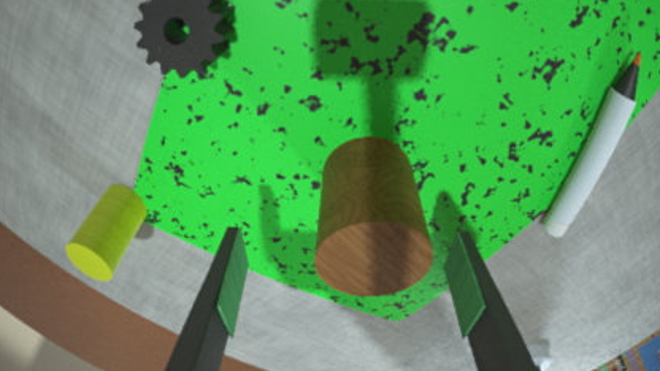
Tell me: the marker located at (595, 151) or the gear located at (172, 32), which is nearer the camera?
The gear.
I'm trying to tell which is farther from the camera, the spot at pixel (460, 186) or the cylinder located at (370, 221).
The spot at pixel (460, 186).
The spot at pixel (524, 200) is how far from the camera? Roughly is fine.
18cm.
Out of the spot at pixel (384, 34) and the spot at pixel (251, 227), which is closer in?
The spot at pixel (384, 34).
